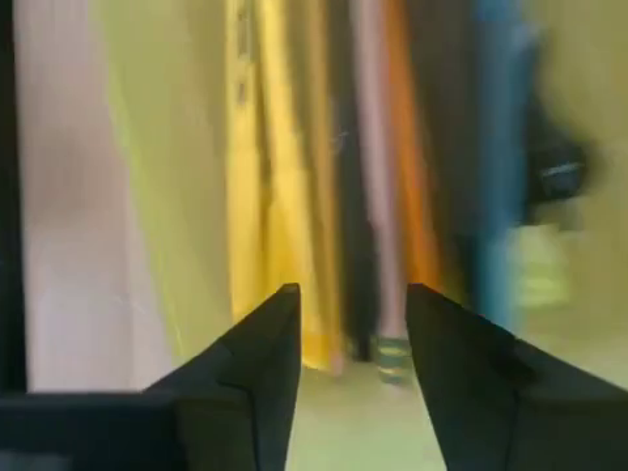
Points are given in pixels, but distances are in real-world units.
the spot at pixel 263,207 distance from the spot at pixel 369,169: 0.03 m
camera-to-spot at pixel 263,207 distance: 0.13 m
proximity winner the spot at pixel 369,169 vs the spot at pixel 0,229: the spot at pixel 369,169
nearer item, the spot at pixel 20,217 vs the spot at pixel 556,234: the spot at pixel 556,234
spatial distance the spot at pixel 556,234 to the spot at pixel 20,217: 0.18 m
